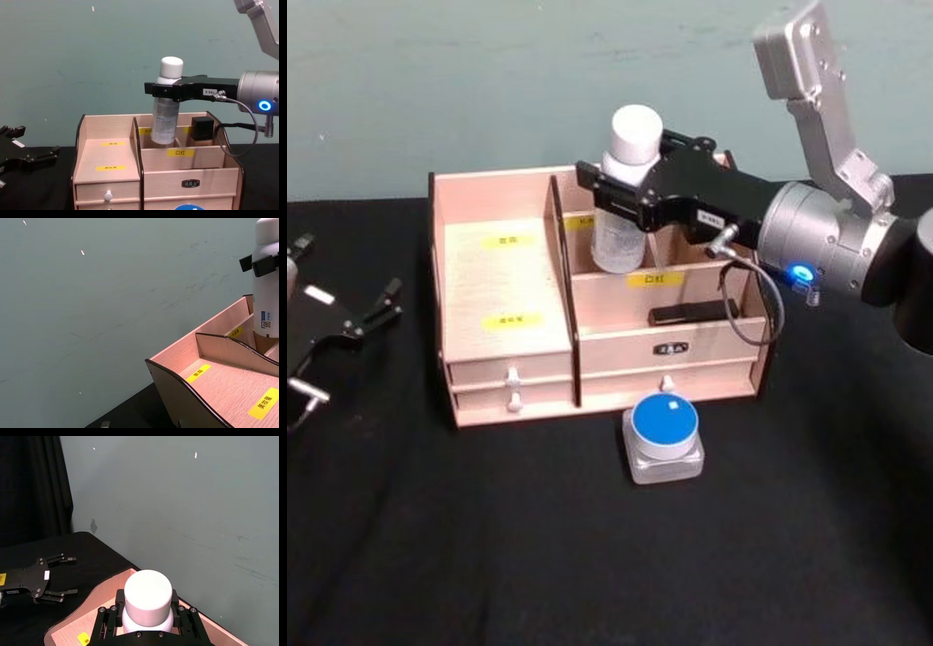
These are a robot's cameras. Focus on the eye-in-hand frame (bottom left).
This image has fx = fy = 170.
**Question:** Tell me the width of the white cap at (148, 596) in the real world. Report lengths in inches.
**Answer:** about 1.3 inches

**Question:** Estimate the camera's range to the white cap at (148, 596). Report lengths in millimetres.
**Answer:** about 119 millimetres

